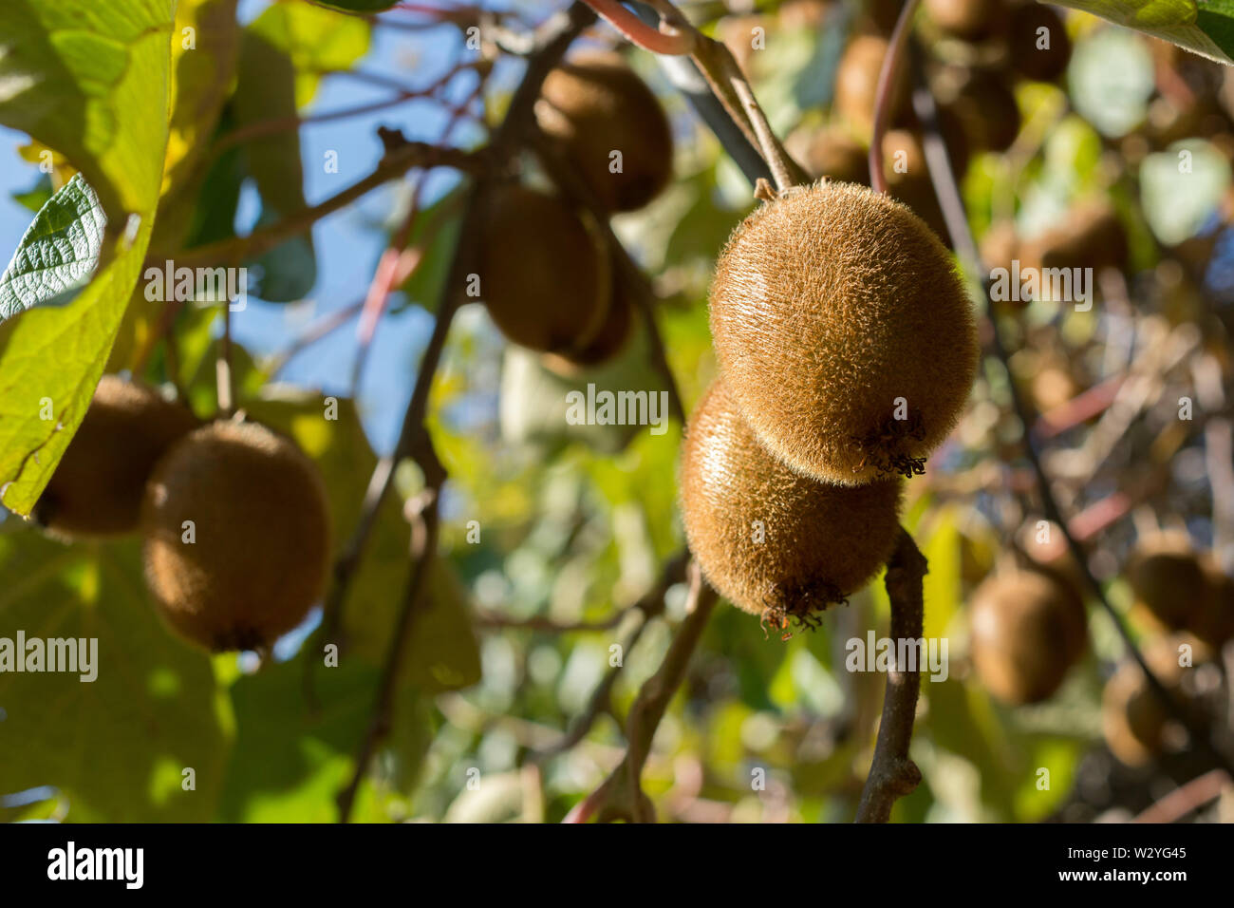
1. how wide the fuzzy brown kiwi at (844,331) is?
(1) 320 mm
(2) 51 mm
(3) 94 mm
(4) 174 mm
2
2. Please tell me the depth of the fuzzy brown kiwi at (844,331) as seen from the camera.
(1) 186 mm
(2) 341 mm
(3) 102 mm
(4) 623 mm
2
